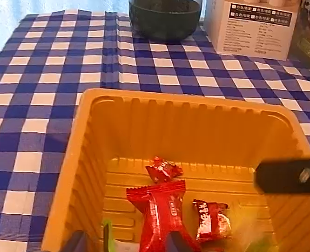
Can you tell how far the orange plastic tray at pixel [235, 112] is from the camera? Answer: about 33.4 cm
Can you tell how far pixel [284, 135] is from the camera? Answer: about 32.7 cm
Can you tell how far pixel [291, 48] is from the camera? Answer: about 61.9 cm
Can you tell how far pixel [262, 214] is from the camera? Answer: about 31.0 cm
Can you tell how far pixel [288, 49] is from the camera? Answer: about 57.2 cm
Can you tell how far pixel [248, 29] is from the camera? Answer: about 54.8 cm
